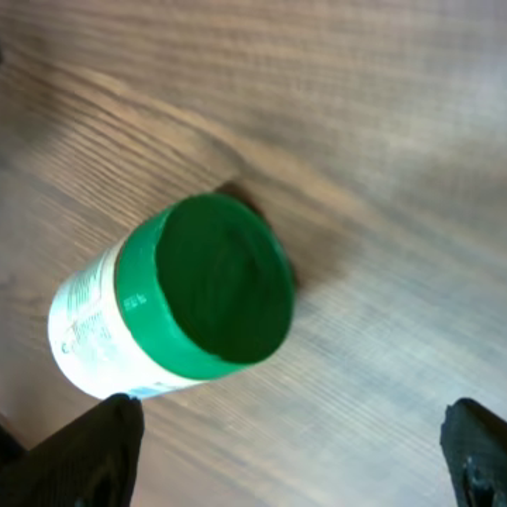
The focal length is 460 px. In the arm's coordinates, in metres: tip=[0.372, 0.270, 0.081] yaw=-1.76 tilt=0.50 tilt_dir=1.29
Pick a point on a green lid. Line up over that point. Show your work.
Green lid: at (204, 282)
Going straight down, the gripper lands at: (412, 268)
Error right in the picture ≈ -0.062 m
Error up in the picture ≈ -0.003 m
Picture right, in the arm's axes = (cos(yaw), sin(yaw)) = (cos(-1.76), sin(-1.76)) = (-0.188, -0.982)
Picture up, in the arm's axes = (-sin(yaw), cos(yaw)) = (0.982, -0.188)
Move = error right * picture right + error up * picture up = -0.062 * (-0.188, -0.982) + (-0.003) * (0.982, -0.188) = (0.009, 0.061) m
Target = tip + move = (0.372, 0.270) + (0.009, 0.061) = (0.381, 0.331) m
Distance to move = sqrt(0.009^2 + 0.061^2) = 0.062 m
Already lined up (within 0.02 m)? 0.062 >= 0.02, so no
